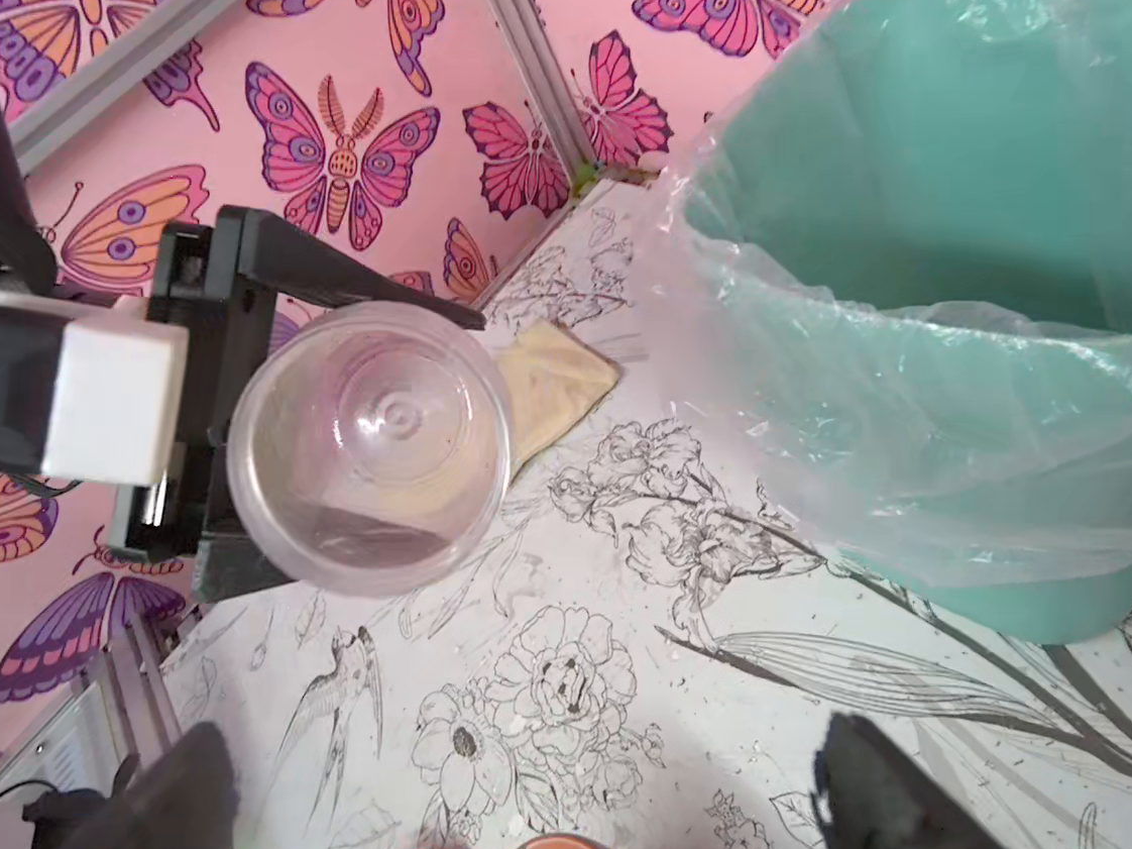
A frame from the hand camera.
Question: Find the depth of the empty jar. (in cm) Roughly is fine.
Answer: 18

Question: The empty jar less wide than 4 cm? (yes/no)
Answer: No.

